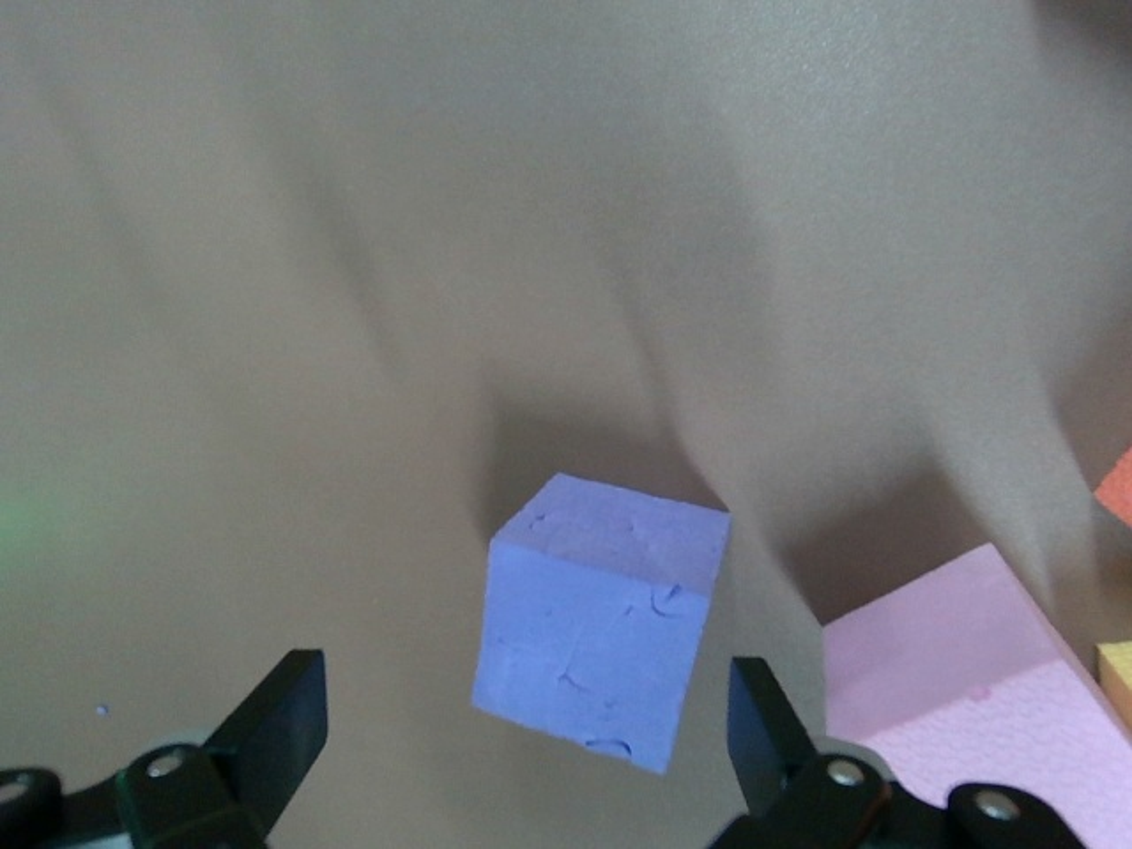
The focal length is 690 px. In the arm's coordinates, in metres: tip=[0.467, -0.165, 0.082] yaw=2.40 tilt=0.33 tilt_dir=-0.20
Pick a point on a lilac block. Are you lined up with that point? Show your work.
Lilac block: at (604, 570)
Going straight down, the gripper lands at: (563, 628)
Offset right in the picture: about 0.011 m
Offset up in the picture: about 0.019 m
Picture right, in the arm's axes = (cos(yaw), sin(yaw)) = (cos(2.40), sin(2.40)) = (-0.737, 0.675)
Picture up, in the arm's axes = (-sin(yaw), cos(yaw)) = (-0.675, -0.737)
Move = offset right * picture right + offset up * picture up = 0.011 * (-0.737, 0.675) + 0.019 * (-0.675, -0.737) = (-0.021, -0.007) m
New position = tip + move = (0.467, -0.165) + (-0.021, -0.007) = (0.446, -0.172) m
Distance to move = sqrt((-0.021)^2 + (-0.007)^2) = 0.022 m
Lined up (within 0.02 m)? 0.022 >= 0.02, so no
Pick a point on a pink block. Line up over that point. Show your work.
Pink block: at (952, 680)
Going straight down, the gripper lands at: (563, 628)
Offset right in the picture: about 0.099 m
Offset up in the picture: about -0.002 m
Picture right, in the arm's axes = (cos(yaw), sin(yaw)) = (cos(2.40), sin(2.40)) = (-0.737, 0.675)
Picture up, in the arm's axes = (-sin(yaw), cos(yaw)) = (-0.675, -0.737)
Move = offset right * picture right + offset up * picture up = 0.099 * (-0.737, 0.675) + (-0.002) * (-0.675, -0.737) = (-0.072, 0.068) m
New position = tip + move = (0.467, -0.165) + (-0.072, 0.068) = (0.395, -0.097) m
Distance to move = sqrt((-0.072)^2 + 0.068^2) = 0.099 m
Lined up to begin with (within 0.02 m)? 0.099 >= 0.02, so no
